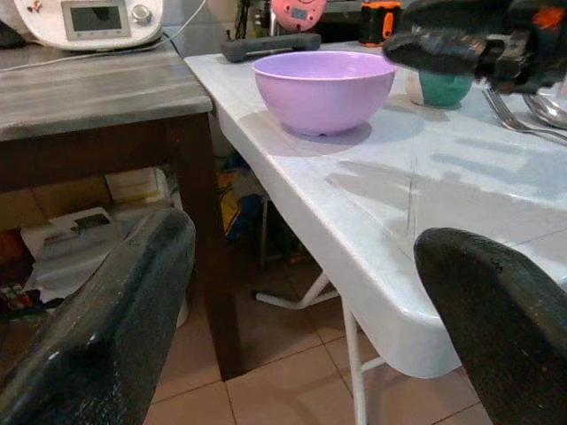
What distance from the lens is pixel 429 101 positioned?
1.414 feet

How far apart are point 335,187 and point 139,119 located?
0.311m

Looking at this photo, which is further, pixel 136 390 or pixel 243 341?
pixel 243 341

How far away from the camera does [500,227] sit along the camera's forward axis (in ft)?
0.762

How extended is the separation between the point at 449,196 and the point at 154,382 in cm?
24.6

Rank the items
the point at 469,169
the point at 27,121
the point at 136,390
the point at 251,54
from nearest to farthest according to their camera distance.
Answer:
the point at 136,390 < the point at 469,169 < the point at 27,121 < the point at 251,54

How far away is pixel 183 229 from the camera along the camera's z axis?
92 mm

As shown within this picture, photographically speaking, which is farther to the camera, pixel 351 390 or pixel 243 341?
pixel 243 341

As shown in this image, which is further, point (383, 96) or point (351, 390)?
point (351, 390)

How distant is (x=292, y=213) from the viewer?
0.292 meters

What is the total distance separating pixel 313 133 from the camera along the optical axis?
0.359 meters

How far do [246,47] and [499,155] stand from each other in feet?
1.729

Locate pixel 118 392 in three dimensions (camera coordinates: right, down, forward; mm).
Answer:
(-28, 31, 60)

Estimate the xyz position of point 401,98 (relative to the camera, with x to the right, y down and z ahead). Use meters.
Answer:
(0.151, -0.147, 0.466)

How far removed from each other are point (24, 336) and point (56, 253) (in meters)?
0.330

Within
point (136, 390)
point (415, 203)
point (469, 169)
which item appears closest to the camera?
point (136, 390)

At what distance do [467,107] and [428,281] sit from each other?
410mm

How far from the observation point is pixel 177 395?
2.906ft

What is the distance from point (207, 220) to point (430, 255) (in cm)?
54.3

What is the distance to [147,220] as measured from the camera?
0.089 metres

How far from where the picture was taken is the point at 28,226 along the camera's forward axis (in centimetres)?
95.4

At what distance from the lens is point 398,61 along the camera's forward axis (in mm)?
246

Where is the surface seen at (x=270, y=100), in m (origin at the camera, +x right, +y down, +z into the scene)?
(-0.015, -0.107, 0.345)
